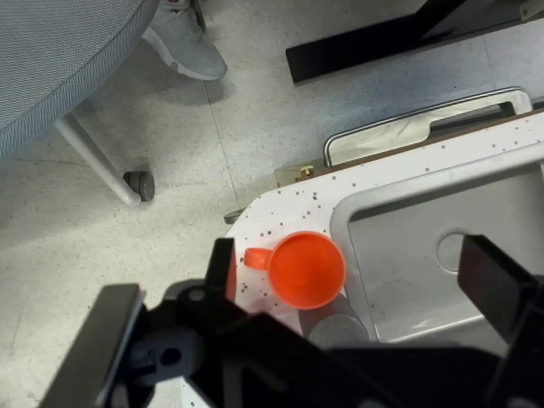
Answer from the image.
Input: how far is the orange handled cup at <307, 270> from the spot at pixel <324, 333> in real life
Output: roughly 48 mm
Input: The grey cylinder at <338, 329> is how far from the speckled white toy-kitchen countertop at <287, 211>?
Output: It comes to 106 mm.
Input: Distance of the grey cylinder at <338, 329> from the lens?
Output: Roughly 275 mm.
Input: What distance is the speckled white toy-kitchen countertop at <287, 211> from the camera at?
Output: I'd say 340 mm.
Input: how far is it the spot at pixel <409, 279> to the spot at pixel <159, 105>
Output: Estimated: 672 mm.
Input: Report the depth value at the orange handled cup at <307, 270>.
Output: The camera is 305 mm from the orange handled cup at <307, 270>.
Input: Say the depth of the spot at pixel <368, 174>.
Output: Somewhere near 339 mm.
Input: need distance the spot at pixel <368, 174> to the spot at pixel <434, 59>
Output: About 674 mm apart.
